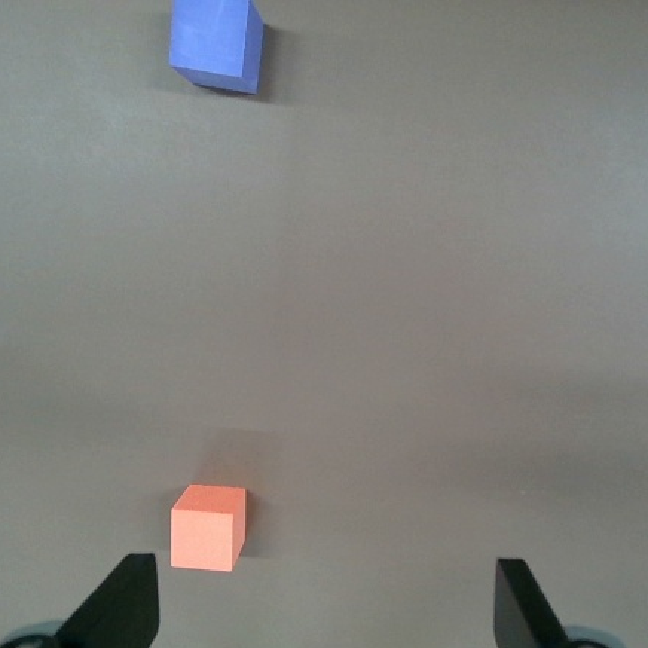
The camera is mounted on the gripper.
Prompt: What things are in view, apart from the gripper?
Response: A blue block and an orange block.

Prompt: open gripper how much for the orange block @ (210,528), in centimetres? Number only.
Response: 7.4

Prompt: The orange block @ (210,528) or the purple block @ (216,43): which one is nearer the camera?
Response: purple block

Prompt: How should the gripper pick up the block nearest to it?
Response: Open the fingers wider than the block, lower them around two opposite flat sides and close gently before lifting.

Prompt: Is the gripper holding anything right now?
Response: No, there is nothing between its fingers.

